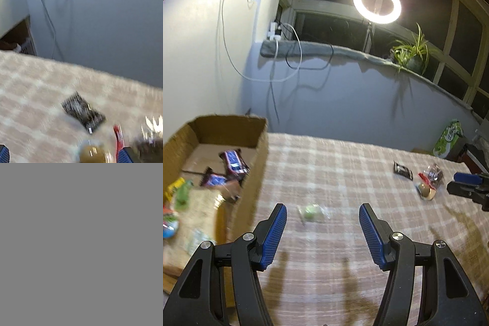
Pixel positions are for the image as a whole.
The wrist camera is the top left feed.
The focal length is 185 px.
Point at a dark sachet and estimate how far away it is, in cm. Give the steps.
Location: (84, 112)
Edge pixels: (67, 98), (99, 126)
Span in the image = √((99 - 67)² + (126 - 98)²) = 43 px
True span ≈ 5.5 cm
Distance = focal length · true span / span in the image = 185 · 5.5 / 43 = 23.7 cm
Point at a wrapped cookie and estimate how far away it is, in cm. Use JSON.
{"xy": [95, 159], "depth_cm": 18.0}
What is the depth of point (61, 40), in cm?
79.6
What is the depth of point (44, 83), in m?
0.277
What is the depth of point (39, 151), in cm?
20.8
